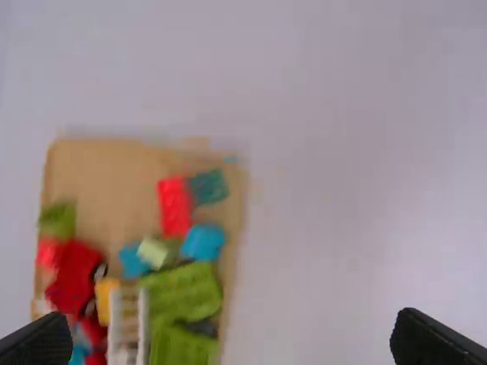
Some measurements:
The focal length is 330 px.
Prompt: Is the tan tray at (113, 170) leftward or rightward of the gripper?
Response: left

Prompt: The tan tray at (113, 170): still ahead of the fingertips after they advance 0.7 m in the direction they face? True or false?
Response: false

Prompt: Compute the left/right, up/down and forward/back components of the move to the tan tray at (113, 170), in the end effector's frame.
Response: 0.141 m to the left, 0.061 m down and 0.305 m forward

